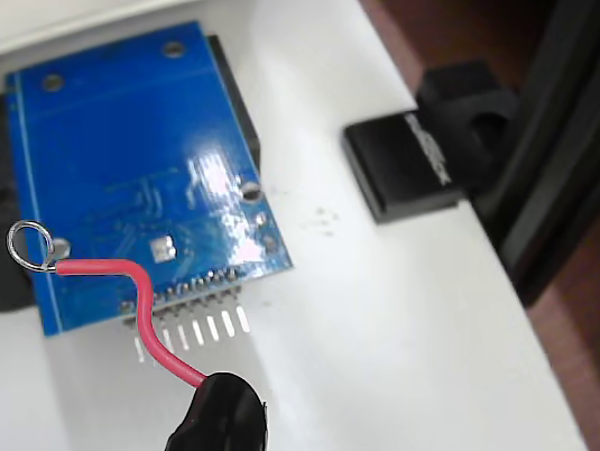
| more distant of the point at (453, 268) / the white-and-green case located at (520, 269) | white-and-green case not visible |
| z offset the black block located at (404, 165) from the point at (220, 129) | 66 mm |
